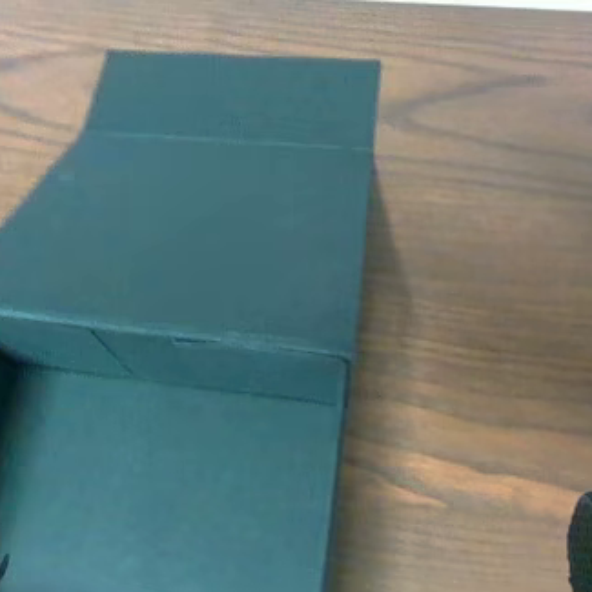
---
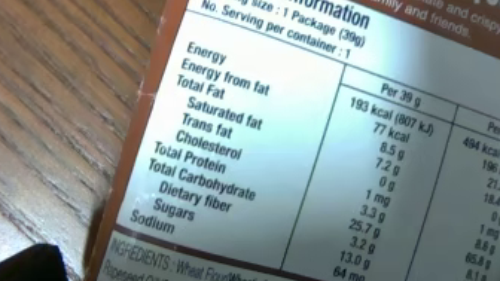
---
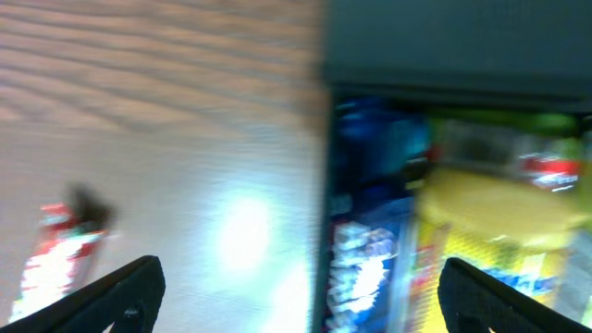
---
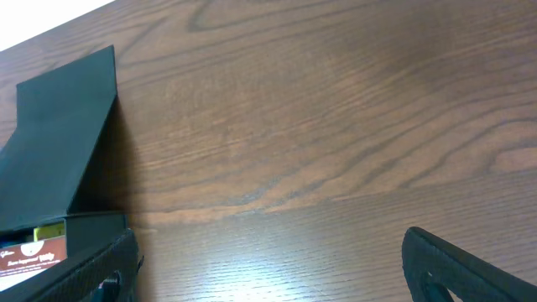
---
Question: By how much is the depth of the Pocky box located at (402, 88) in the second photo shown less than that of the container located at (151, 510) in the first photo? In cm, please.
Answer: 22.7 cm

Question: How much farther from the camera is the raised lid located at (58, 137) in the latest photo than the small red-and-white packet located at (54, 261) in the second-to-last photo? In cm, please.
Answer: 17.0 cm

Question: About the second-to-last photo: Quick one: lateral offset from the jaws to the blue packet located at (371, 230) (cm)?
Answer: right 3.4 cm

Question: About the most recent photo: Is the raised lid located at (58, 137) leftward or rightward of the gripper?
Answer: left

